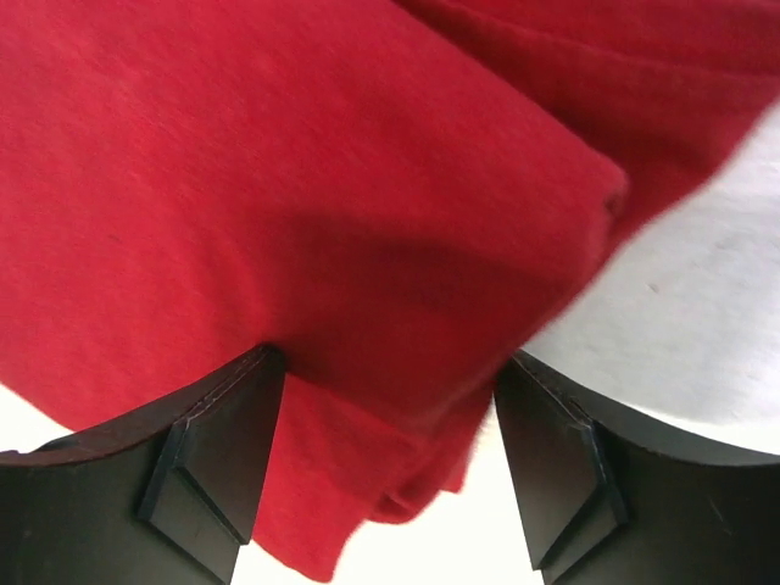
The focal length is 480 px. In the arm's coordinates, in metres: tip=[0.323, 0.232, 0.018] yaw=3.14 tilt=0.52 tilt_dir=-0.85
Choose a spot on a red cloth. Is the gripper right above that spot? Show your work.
Red cloth: at (374, 188)
Spot straight below the gripper: (378, 351)
Gap right in the image ≈ 0.003 m
Gap up in the image ≈ 0.054 m
Image right, in the arm's axes = (cos(yaw), sin(yaw)) = (cos(3.14), sin(3.14)) = (-1.000, 0.002)
Image up, in the arm's axes = (-sin(yaw), cos(yaw)) = (-0.002, -1.000)
Move = gap right × image right + gap up × image up = 0.003 × (-1.000, 0.002) + 0.054 × (-0.002, -1.000) = (-0.003, -0.054) m
Target = tip + move = (0.323, 0.232) + (-0.003, -0.054) = (0.320, 0.178) m
Distance to move = √((-0.003)² + (-0.054)²) = 0.054 m
Lined up (within 0.02 m)? 0.054 ≥ 0.02, so no
